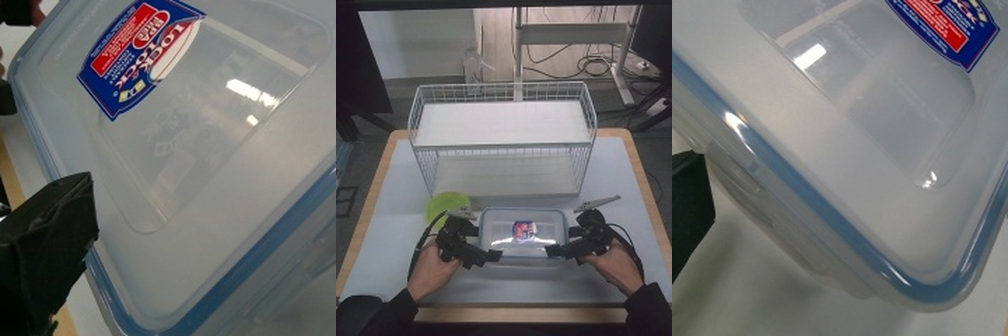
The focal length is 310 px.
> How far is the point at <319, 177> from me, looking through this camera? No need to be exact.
Roughly 3 in.
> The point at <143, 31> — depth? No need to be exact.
Roughly 5 in.
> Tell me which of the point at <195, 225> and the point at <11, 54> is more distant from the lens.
The point at <11, 54>.
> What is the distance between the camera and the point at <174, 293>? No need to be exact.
Roughly 3 in.
